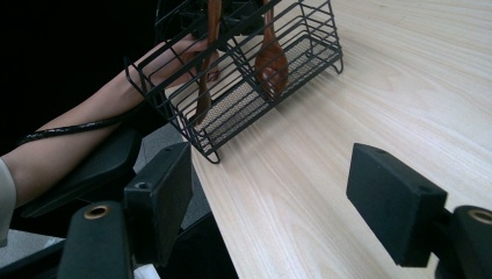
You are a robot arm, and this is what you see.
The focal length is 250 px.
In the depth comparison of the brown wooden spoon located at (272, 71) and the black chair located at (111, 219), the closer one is the black chair.
